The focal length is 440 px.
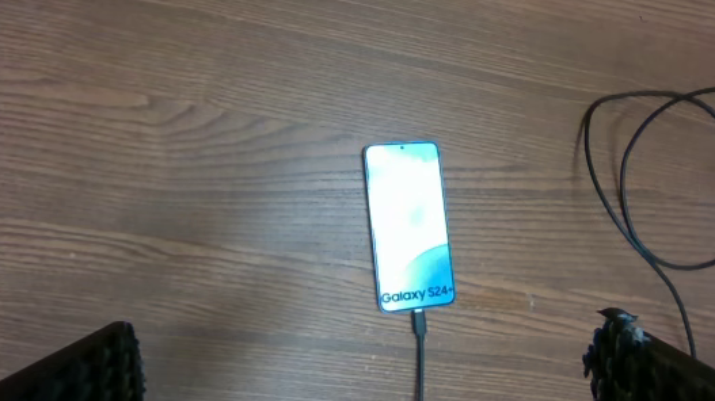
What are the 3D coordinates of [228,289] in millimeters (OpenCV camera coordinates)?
(-112, 77, 385)

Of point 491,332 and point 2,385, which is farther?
point 491,332

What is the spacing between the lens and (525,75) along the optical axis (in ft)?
1.55

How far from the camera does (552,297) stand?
452 mm

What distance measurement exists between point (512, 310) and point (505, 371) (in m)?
0.06

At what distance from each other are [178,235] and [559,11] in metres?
0.47

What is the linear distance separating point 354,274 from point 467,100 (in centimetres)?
21.1

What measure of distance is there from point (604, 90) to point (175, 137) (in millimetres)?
456

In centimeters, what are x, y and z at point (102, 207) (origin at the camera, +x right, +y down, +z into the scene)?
(-21.6, 0.6, 36.9)

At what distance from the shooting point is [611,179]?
1.584 ft

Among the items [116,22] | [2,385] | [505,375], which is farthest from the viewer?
[505,375]

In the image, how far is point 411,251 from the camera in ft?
1.36

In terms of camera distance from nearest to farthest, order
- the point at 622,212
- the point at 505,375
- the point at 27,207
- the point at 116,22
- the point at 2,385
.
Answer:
the point at 2,385 < the point at 27,207 < the point at 116,22 < the point at 505,375 < the point at 622,212

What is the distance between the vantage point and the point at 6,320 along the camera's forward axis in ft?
1.14

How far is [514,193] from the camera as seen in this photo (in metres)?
0.46

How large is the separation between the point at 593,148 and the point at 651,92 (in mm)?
107

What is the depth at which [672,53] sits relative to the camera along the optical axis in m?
0.52

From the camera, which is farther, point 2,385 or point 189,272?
point 189,272

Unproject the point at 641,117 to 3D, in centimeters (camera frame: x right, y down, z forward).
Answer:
(32.3, -9.5, 50.0)

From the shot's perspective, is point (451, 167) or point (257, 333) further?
point (451, 167)

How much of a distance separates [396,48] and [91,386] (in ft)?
1.37

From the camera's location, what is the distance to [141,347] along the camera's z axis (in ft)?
1.20

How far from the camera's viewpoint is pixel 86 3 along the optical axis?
38.2 cm
